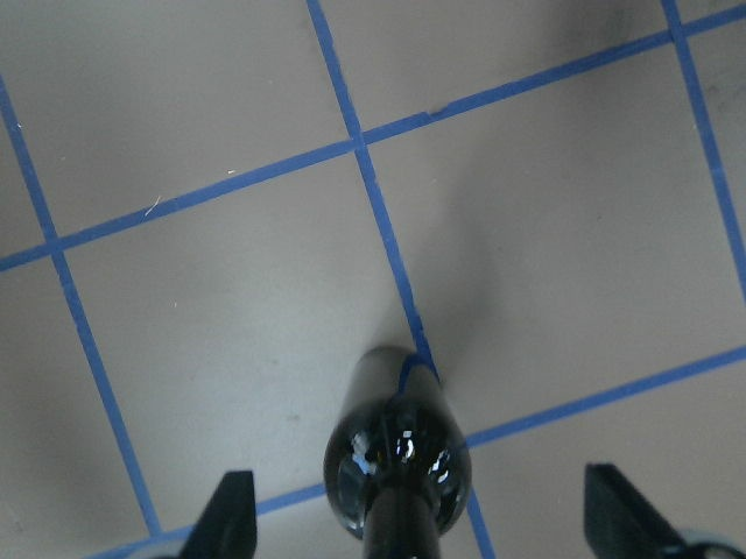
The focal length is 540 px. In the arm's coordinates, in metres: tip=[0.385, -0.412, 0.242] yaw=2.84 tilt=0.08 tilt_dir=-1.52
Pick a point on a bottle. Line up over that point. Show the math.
Bottle: pixel (398, 462)
Spot straight below the gripper: (407, 394)
Offset right in the picture ≈ -0.006 m
Offset up in the picture ≈ -0.025 m
Picture right, in the arm's axes = (cos(yaw), sin(yaw)) = (cos(2.84), sin(2.84)) = (-0.955, 0.297)
Picture up, in the arm's axes = (-sin(yaw), cos(yaw)) = (-0.297, -0.955)
Move = offset right × picture right + offset up × picture up = -0.006 × (-0.955, 0.297) + (-0.025) × (-0.297, -0.955) = (0.013, 0.022) m
Target = tip + move = (0.385, -0.412) + (0.013, 0.022) = (0.398, -0.390) m
Length of the move = √(0.013² + 0.022²) = 0.026 m
Lined up to begin with (within 0.02 m)? 0.026 ≥ 0.02, so no
